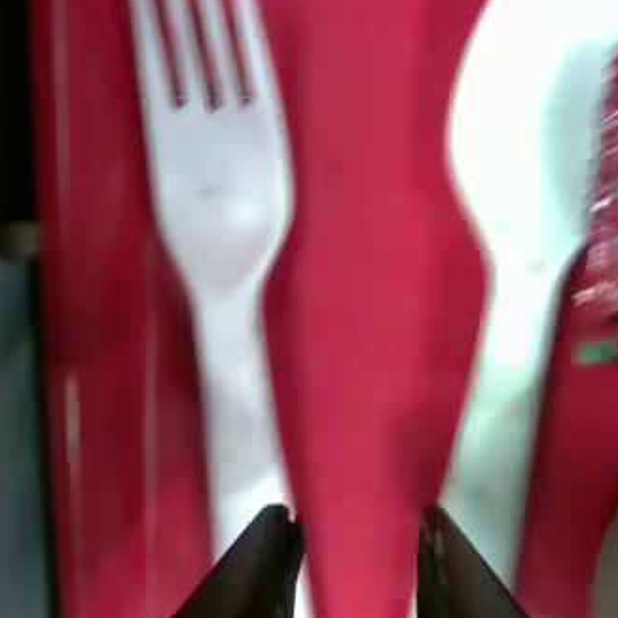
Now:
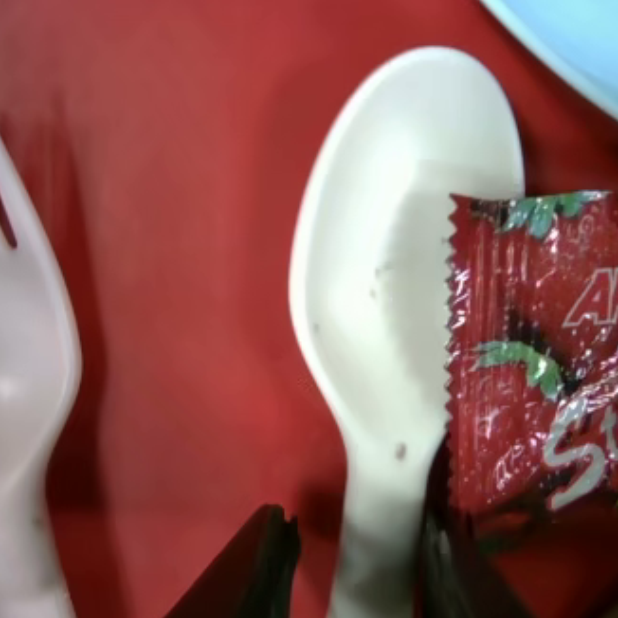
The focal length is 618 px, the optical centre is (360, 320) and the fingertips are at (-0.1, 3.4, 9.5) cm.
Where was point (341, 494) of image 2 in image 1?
[482, 303]
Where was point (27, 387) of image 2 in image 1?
[248, 224]
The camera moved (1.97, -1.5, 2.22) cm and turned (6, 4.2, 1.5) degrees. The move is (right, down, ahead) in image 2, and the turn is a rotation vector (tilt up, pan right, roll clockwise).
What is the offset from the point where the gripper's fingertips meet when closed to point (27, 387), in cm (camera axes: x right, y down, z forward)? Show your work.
In image 1: (248, 224)
Lens distortion: small
With the camera's turn undone = (248, 224) rotated by (-6, -4.2, -1.5) degrees = (200, 292)
Parallax in x = 200 - 27 = 173 px
Pixels from centre = 200 - 360 = -160 px
Depth = (focal length * move right - pixels from centre * move ahead) / parallax = (618 * 1.97 - (-160) * 2.22) / 173 = (1217.46 - (-355.2)) / 173 = 1572.66 / 173 = 9.1 cm
Right of the camera = (x - centre x) * depth / focal length = (27 - 360) * 9.1 / 618 = -4.9 cm
Down from the camera = (y - centre y) * depth / focal length = (387 - 320) * 9.1 / 618 = 1.0 cm
Offset = (right, down, depth) - fingertips = (-4.9, 1.0, 9.1) - (-0.1, 3.4, 9.5) = (-4.8, -2.4, -0.4) cm
Would the fingertips close on that exact spot? no
